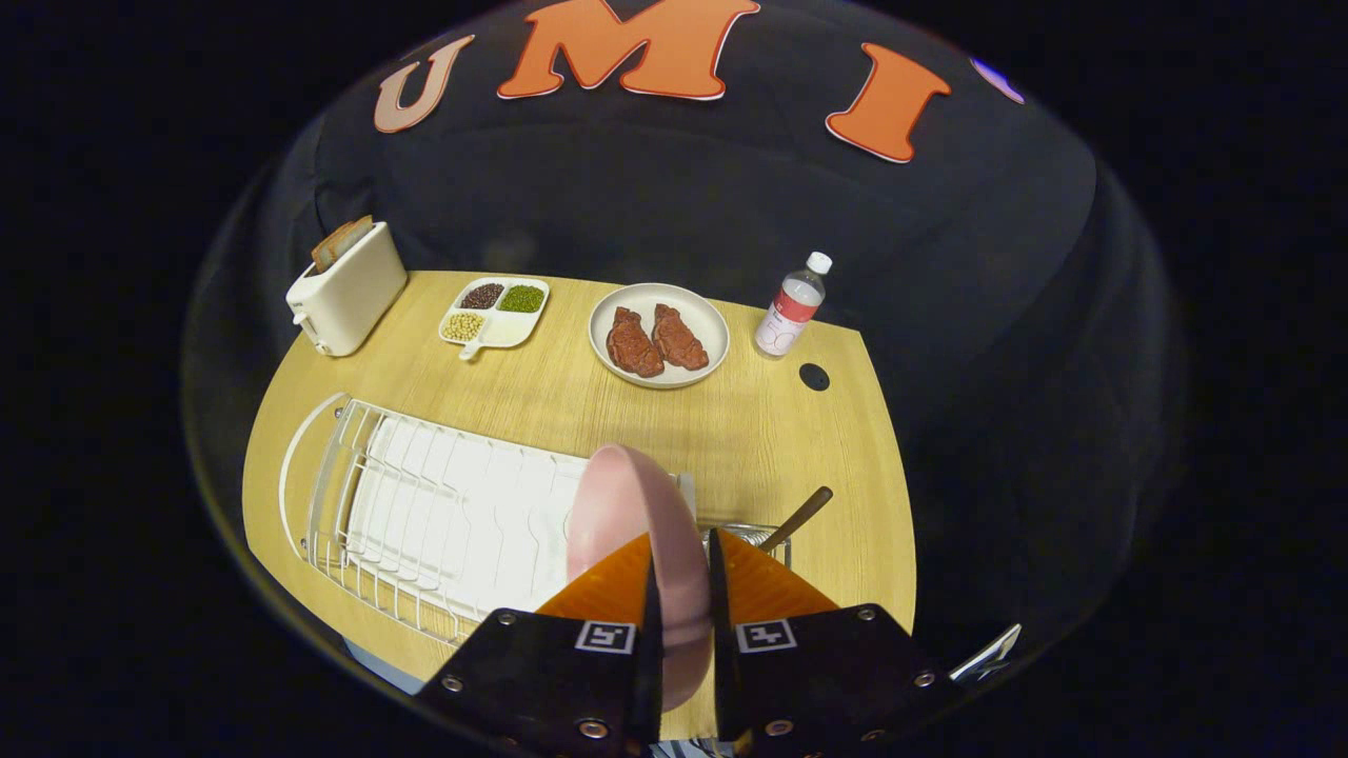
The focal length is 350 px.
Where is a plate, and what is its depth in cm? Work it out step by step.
Location: (638, 296)
Edge pixels: (590, 335), (728, 335)
Span in pixels = 728 - 590 = 138 px
Physical span ≈ 18.8 cm
Depth = focal length · physical span / span in pixels = 350 · 18.8 / 138 = 47.7 cm
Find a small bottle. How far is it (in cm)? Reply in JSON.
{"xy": [797, 301], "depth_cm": 38.8}
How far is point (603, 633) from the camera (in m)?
0.062
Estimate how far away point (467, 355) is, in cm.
38.4
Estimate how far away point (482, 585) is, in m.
0.246
